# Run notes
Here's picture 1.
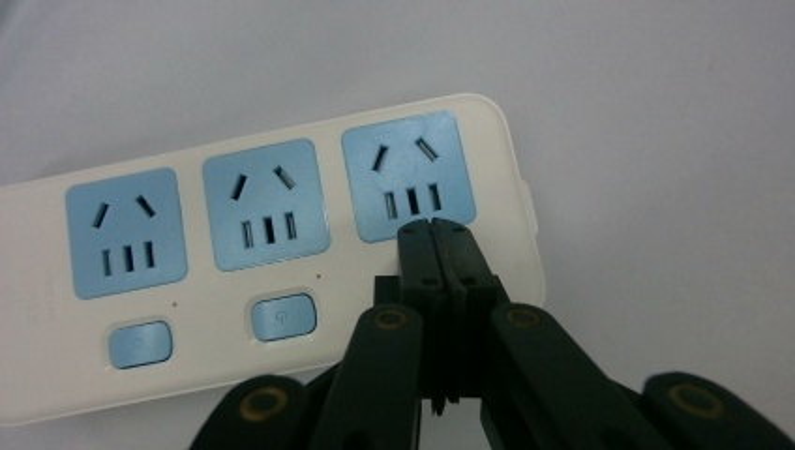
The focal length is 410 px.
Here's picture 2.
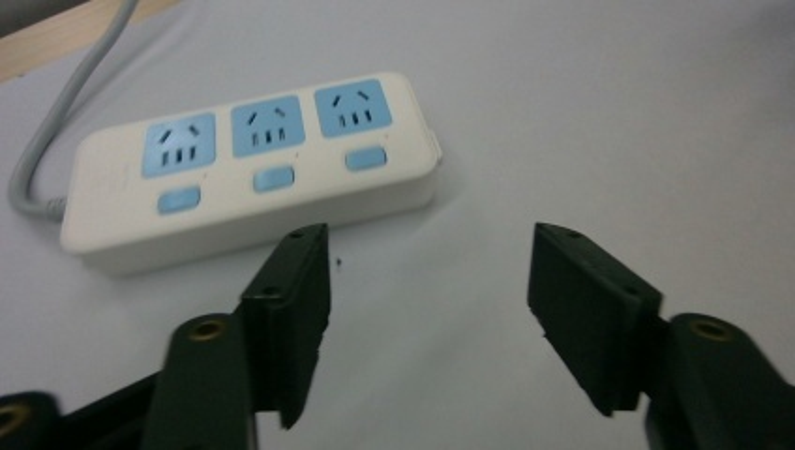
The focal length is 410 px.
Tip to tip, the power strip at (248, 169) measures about 7 inches.
